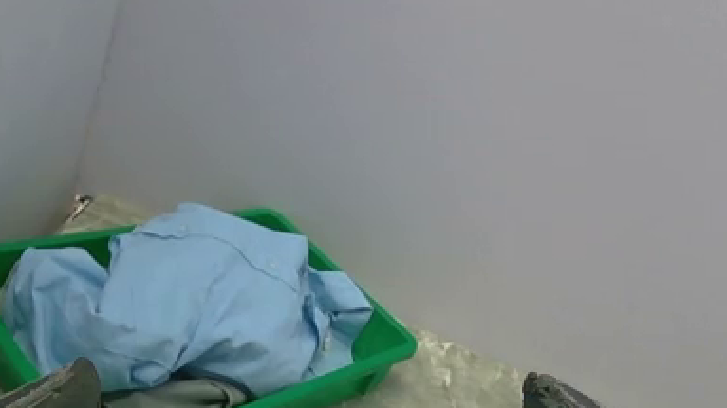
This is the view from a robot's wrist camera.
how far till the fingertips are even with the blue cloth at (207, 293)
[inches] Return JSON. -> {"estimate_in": 11.4}
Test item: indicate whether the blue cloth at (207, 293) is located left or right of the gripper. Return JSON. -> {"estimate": "left"}
